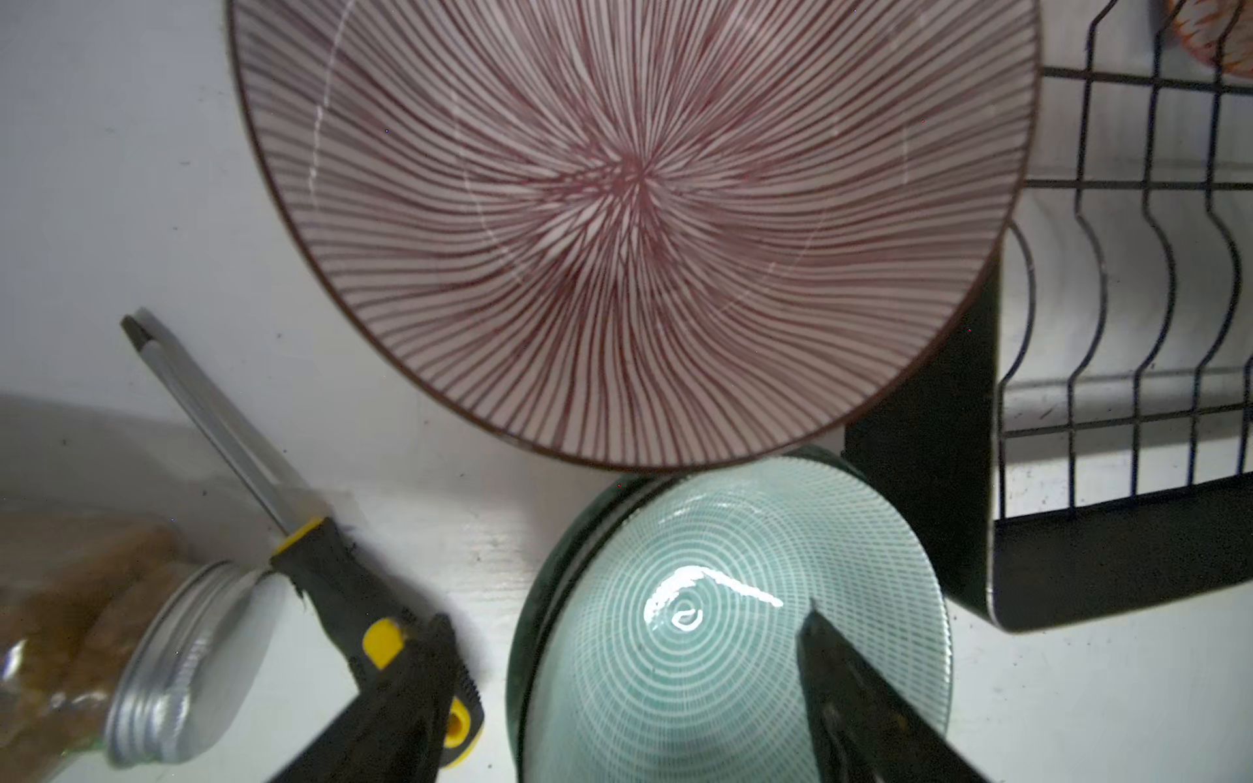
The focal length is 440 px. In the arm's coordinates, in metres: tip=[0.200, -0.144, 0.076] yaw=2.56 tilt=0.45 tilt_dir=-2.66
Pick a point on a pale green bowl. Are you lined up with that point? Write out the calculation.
Pale green bowl: pixel (667, 605)
Going straight down, the gripper lands at: (576, 517)
Gap right in the picture: about 0.026 m
Gap up in the picture: about -0.022 m
Picture right, in the arm's axes = (cos(yaw), sin(yaw)) = (cos(2.56), sin(2.56)) = (-0.836, 0.549)
Picture up, in the arm's axes = (-sin(yaw), cos(yaw)) = (-0.549, -0.836)
Move = gap right * picture right + gap up * picture up = 0.026 * (-0.836, 0.549) + (-0.022) * (-0.549, -0.836) = (-0.010, 0.033) m
New position = tip + move = (0.200, -0.144) + (-0.010, 0.033) = (0.190, -0.111) m
Length of the move = sqrt((-0.010)^2 + 0.033^2) = 0.034 m
Lined up (within 0.02 m)? 0.034 >= 0.02, so no
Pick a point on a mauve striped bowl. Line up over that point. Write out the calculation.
Mauve striped bowl: pixel (650, 221)
Going straight down, the gripper lands at: (576, 517)
Gap right in the picture: about 0.012 m
Gap up in the picture: about 0.086 m
Picture right, in the arm's axes = (cos(yaw), sin(yaw)) = (cos(2.56), sin(2.56)) = (-0.836, 0.549)
Picture up, in the arm's axes = (-sin(yaw), cos(yaw)) = (-0.549, -0.836)
Move = gap right * picture right + gap up * picture up = 0.012 * (-0.836, 0.549) + 0.086 * (-0.549, -0.836) = (-0.057, -0.065) m
New position = tip + move = (0.200, -0.144) + (-0.057, -0.065) = (0.143, -0.209) m
Length of the move = sqrt((-0.057)^2 + (-0.065)^2) = 0.086 m
Already lined up (within 0.02 m)? 0.086 >= 0.02, so no
